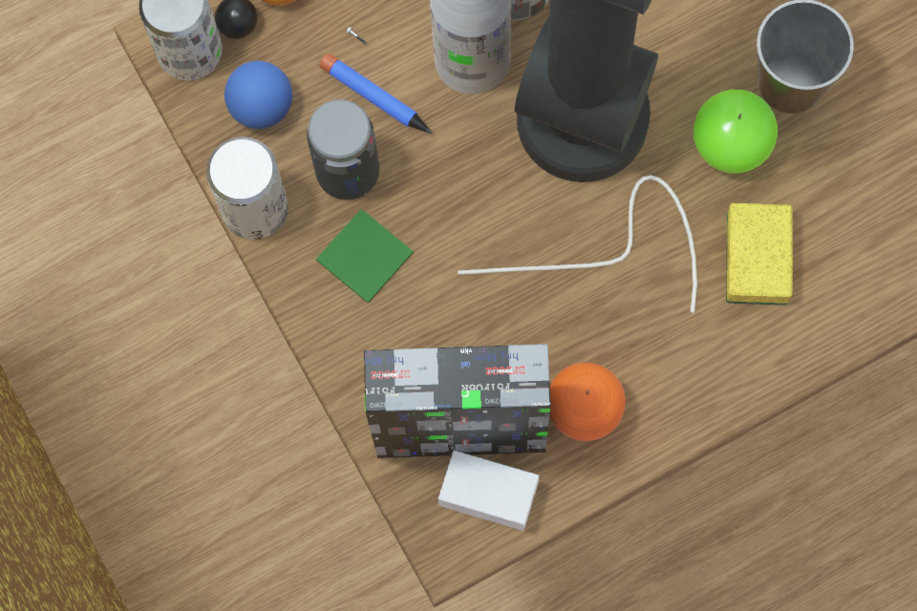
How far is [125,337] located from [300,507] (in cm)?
32.9

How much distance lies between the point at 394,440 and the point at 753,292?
0.37 m

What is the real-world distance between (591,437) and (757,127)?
33.8 cm

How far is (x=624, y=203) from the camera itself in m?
2.18

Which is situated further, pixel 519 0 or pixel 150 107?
pixel 150 107

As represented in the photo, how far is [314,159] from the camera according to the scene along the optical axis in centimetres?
210.0

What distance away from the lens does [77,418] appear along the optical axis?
2.92 m

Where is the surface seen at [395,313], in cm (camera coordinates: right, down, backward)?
(-6.1, 0.8, -215.3)

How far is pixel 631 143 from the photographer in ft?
7.08

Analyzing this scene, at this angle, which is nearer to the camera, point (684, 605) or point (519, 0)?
point (519, 0)

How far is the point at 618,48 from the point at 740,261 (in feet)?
0.98

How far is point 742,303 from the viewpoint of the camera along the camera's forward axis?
7.043ft

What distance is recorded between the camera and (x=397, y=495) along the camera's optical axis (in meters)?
2.11

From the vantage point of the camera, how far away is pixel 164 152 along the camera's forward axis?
301.1cm

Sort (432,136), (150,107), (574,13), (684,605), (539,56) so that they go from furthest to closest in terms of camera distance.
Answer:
(150,107), (684,605), (432,136), (539,56), (574,13)

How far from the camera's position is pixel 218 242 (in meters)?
2.98

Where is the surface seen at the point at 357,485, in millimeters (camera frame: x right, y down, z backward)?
(-131, 234, -2887)
